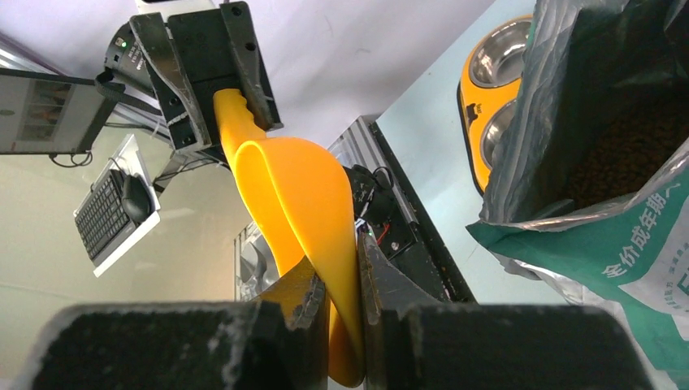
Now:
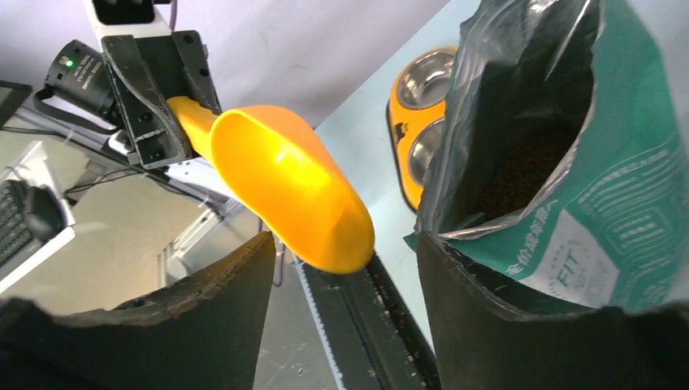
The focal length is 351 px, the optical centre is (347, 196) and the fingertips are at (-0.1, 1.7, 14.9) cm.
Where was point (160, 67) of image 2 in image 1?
[209, 43]
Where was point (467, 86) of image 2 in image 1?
[553, 41]
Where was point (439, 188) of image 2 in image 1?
[513, 167]
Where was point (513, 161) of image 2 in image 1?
[613, 139]
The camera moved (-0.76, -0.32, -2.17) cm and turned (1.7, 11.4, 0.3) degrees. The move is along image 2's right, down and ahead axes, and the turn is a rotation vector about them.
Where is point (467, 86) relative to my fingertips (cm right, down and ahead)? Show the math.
Match in image 1: (553, 41)
Lens distortion: small
With the camera's turn undone = (553, 41) rotated by (-1.7, -11.4, -0.3) degrees = (465, 65)
Parallax in y = 65 − 86 = -21 px
Pixels from centre = 65 − 196 = -131 px
Depth = (focal length × move down − pixels from centre × move ahead) ÷ parallax = (351 × (-0.32) − (-131) × (-2.17)) ÷ (-21) = (-112.32 − 284.27) ÷ (-21) = -396.59 ÷ (-21) = 18.9 cm
Right of the camera = (x − centre x) × depth ÷ focal length = (467 − 347) × 18.9 ÷ 351 = 6.5 cm
Down from the camera = (y − centre y) × depth ÷ focal length = (86 − 196) × 18.9 ÷ 351 = -5.9 cm
Offset = (right, down, depth) − fingertips = (6.5, -5.9, 18.9) − (-0.1, 1.7, 14.9) = (6.6, -7.6, 4.0) cm
Is that point where the fingertips would close? no
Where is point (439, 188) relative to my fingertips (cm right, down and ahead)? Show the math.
Match in image 1: (513, 167)
Lens distortion: small, but the parallax is too slight for a reliable depth
Depth ≈ 17.0 cm
Right of the camera = (x − centre x) × depth ÷ focal length = (439 − 347) × 17.0 ÷ 351 = 4.5 cm
Down from the camera = (y − centre y) × depth ÷ focal length = (188 − 196) × 17.0 ÷ 351 = -0.4 cm
Offset = (right, down, depth) − fingertips = (4.5, -0.4, 17.0) − (-0.1, 1.7, 14.9) = (4.6, -2.1, 2.1) cm
Is that point where the fingertips would close? no
